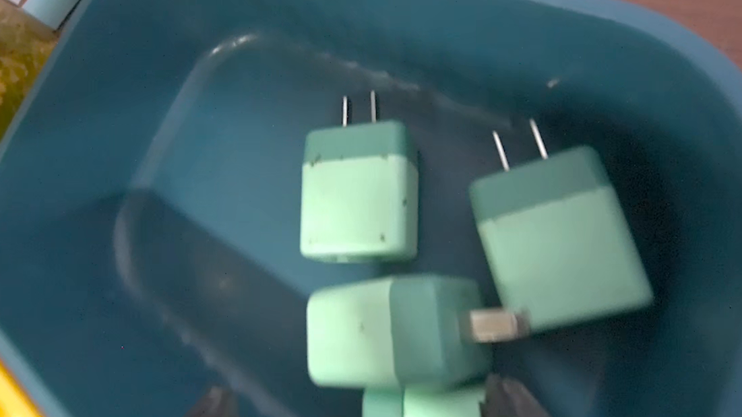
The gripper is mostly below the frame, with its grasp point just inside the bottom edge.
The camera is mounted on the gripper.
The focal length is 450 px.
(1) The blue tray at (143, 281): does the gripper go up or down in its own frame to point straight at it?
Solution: down
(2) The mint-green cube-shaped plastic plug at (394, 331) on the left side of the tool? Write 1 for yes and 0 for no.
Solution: 0
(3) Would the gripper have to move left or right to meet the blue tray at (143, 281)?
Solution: left
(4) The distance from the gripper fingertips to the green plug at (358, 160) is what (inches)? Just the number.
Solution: 3.7
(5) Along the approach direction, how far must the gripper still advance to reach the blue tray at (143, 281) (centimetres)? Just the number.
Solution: 11.3
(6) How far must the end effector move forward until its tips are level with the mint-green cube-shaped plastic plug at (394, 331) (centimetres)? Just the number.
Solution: 3.4
